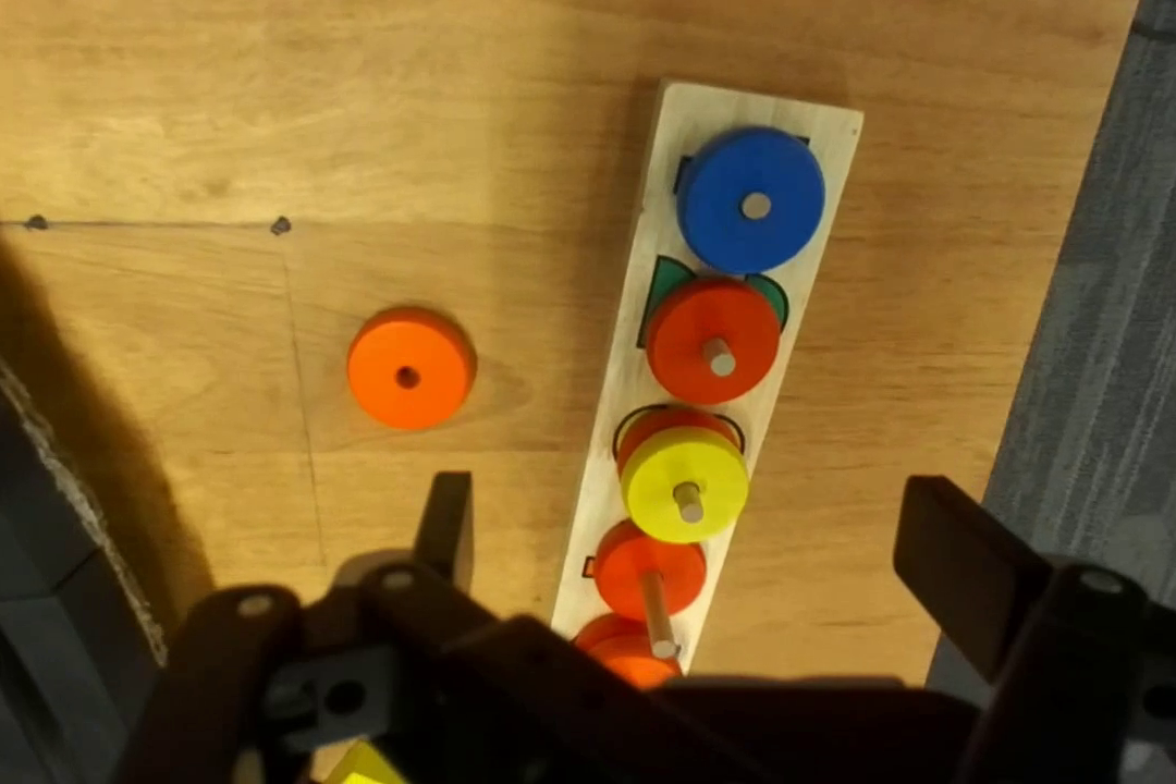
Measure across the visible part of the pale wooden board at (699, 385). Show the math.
Actual size ≈ 5.4 cm
Opposite edges: (606, 363), (775, 404)
Size in the image = √((775 − 606)² + (404 − 363)²) = 174 px
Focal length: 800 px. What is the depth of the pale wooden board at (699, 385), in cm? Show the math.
Depth = focal length × actual size ÷ size in the image = 800 × 5.4 ÷ 174 = 24.8 cm
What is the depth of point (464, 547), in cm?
13.6
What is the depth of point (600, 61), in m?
0.21
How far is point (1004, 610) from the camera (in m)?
0.13
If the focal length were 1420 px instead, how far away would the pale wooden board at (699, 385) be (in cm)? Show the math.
Depth = focal length × actual size ÷ size in the image = 1420 × 5.4 ÷ 174 = 44.1 cm
